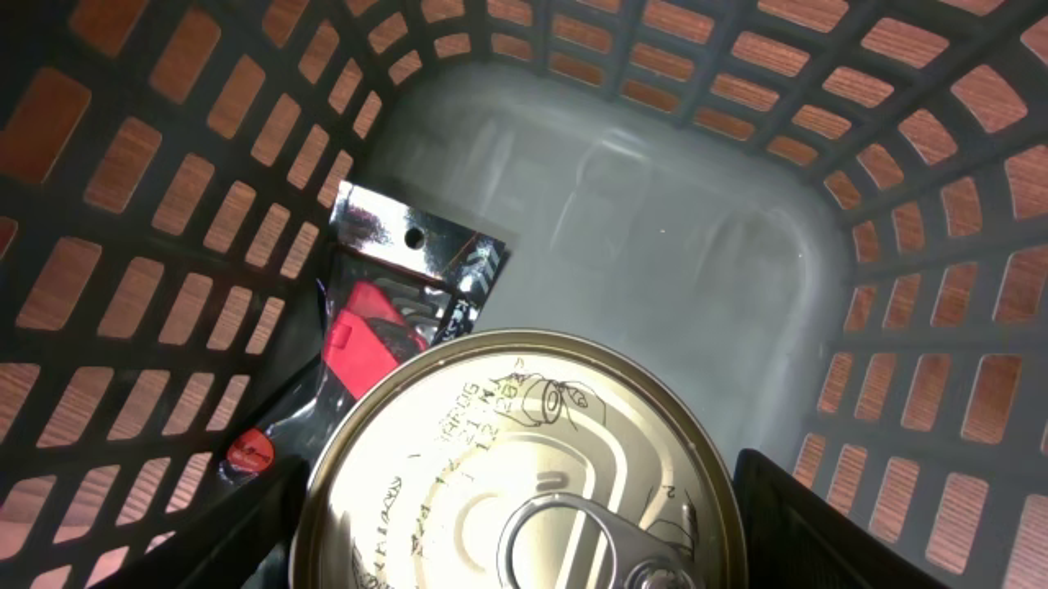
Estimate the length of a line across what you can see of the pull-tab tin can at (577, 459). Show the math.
Physical size ≈ 6.4 cm
Endpoints: (321, 459), (719, 459)
Apparent size = 719 − 321 = 398 px
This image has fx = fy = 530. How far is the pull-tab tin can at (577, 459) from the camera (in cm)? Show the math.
Depth = focal length × physical size / apparent size = 530 × 6.4 / 398 = 8.5 cm
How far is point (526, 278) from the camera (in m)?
0.252
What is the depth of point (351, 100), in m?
0.234
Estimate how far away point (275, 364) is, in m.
0.238
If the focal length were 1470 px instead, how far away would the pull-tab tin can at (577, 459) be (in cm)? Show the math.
Depth = focal length × physical size / apparent size = 1470 × 6.4 / 398 = 23.6 cm
